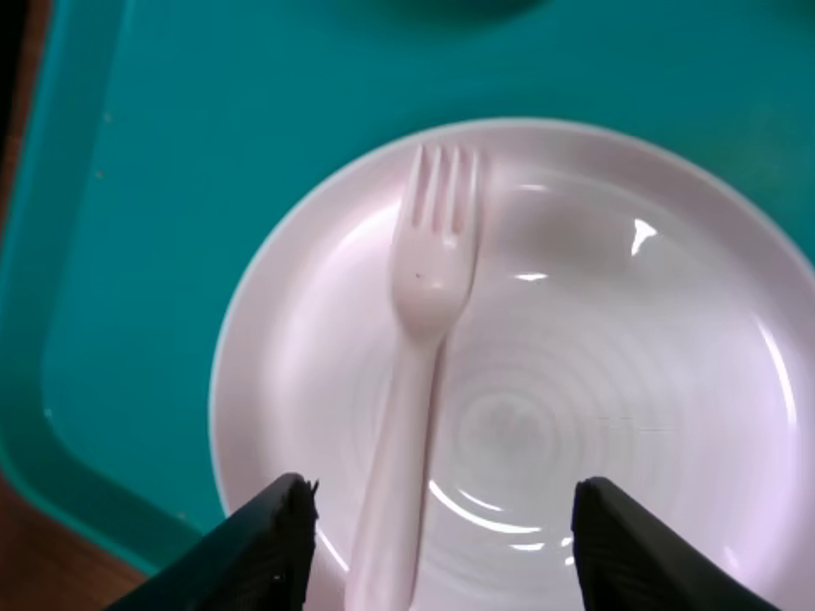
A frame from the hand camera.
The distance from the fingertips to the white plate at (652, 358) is 86 mm.
